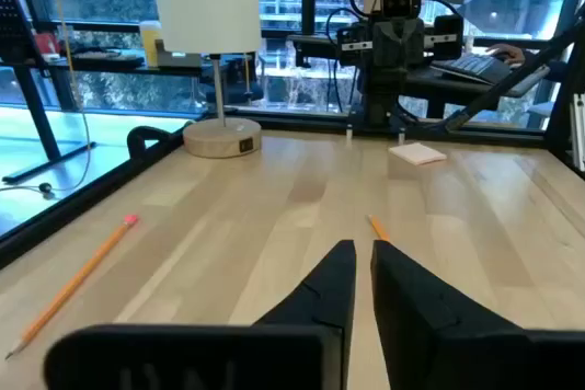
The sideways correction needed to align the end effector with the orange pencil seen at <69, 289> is 248 mm left.
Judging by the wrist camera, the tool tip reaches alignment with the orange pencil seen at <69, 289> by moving down.
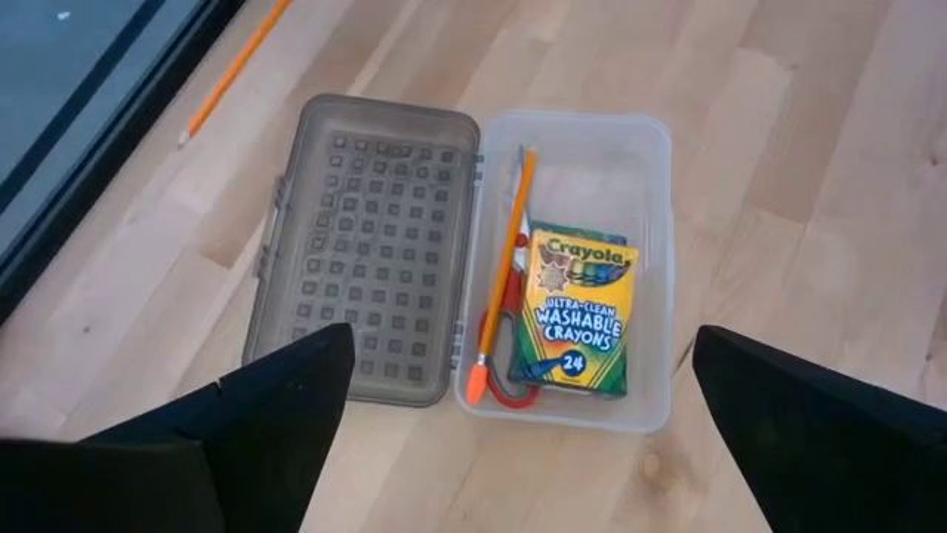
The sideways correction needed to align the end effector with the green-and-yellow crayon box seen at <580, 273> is 56 mm right.
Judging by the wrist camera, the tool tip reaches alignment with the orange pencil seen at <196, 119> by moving up.
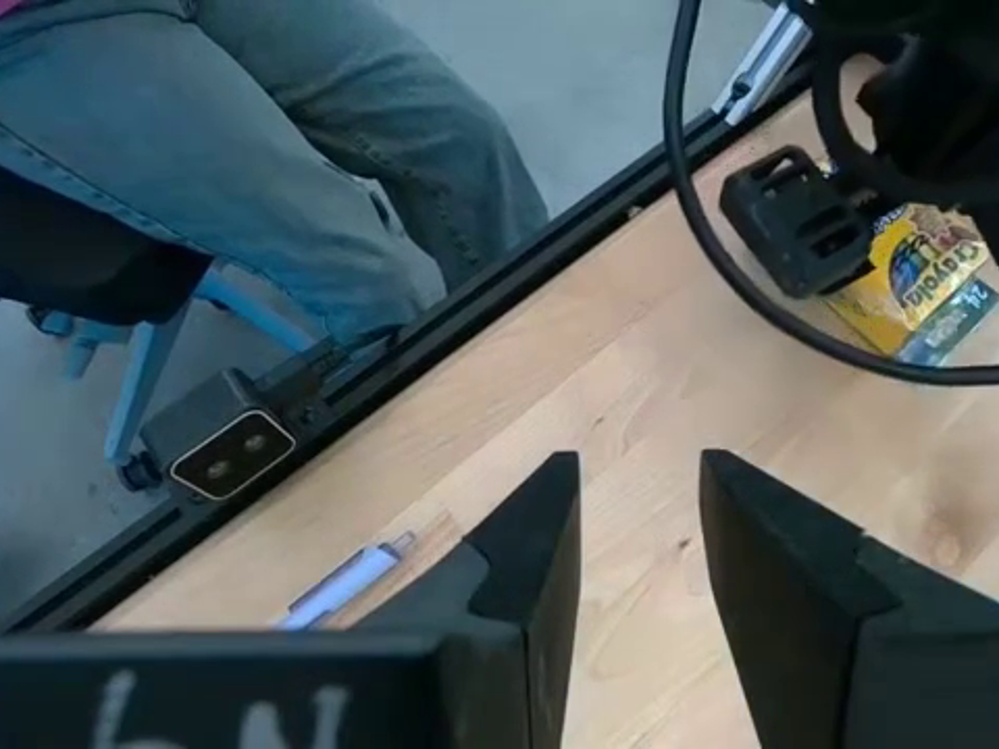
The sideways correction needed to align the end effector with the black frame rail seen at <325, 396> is 143 mm left.
